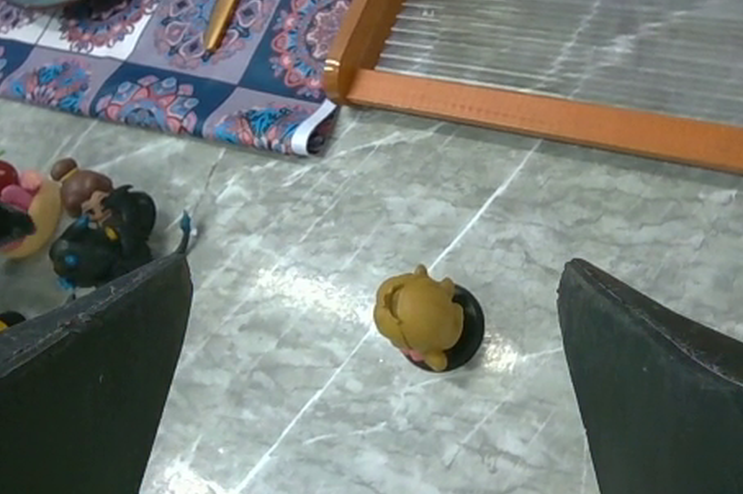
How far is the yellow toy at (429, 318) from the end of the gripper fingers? About 14.4cm straight-line.
